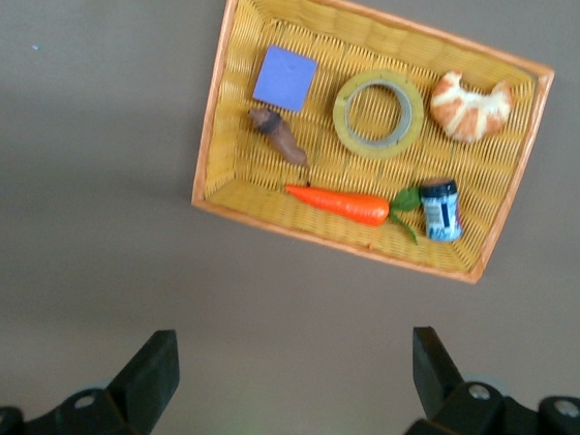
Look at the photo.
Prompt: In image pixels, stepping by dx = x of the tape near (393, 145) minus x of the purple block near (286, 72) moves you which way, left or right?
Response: Right.

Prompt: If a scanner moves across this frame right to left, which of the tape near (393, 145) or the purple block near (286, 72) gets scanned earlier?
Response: The tape.

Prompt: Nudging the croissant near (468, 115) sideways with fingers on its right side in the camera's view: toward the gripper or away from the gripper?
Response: Toward the gripper.

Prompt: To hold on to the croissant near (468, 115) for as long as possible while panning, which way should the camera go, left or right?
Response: Right.

